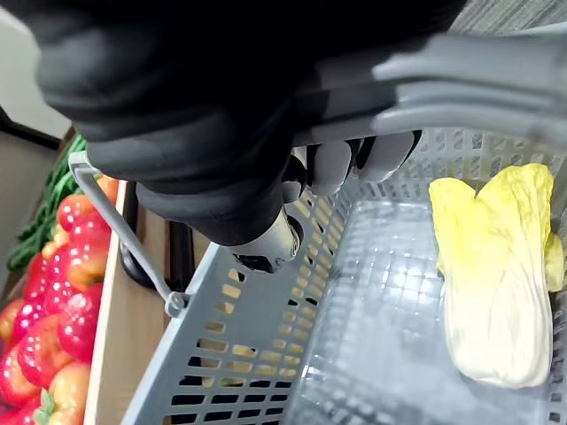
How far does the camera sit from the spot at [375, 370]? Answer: 10.9in
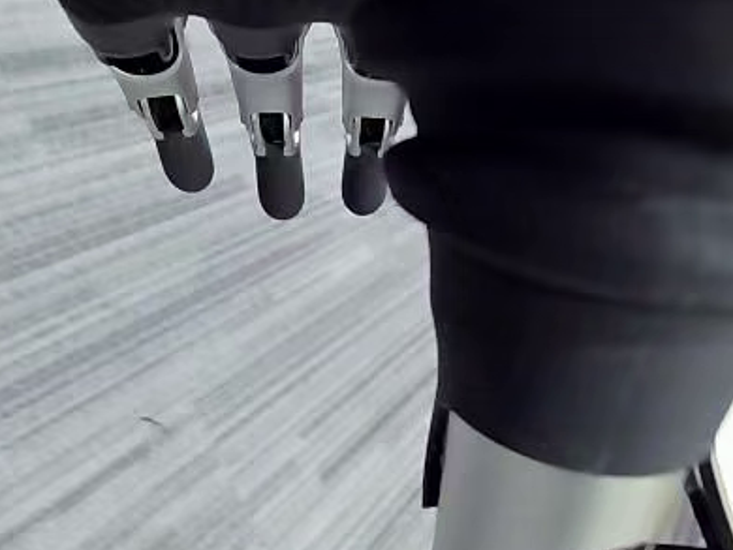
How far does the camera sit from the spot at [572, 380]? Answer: 2.4in
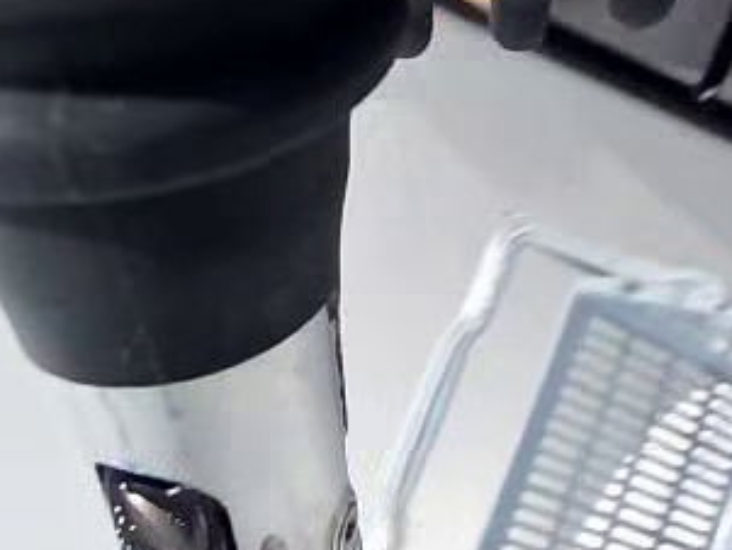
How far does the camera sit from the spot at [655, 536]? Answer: 23.9in
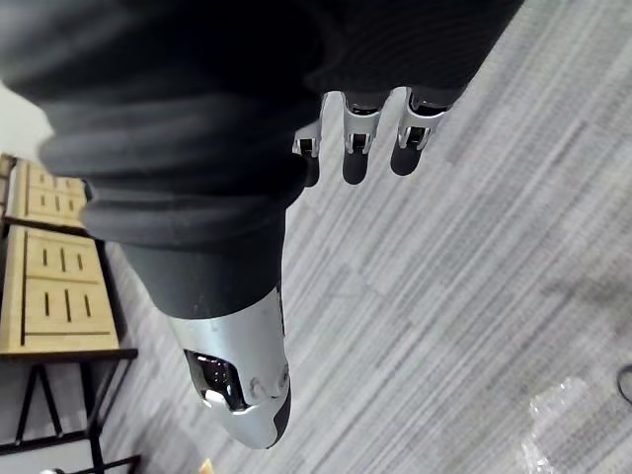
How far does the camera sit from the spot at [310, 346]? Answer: 33.0in
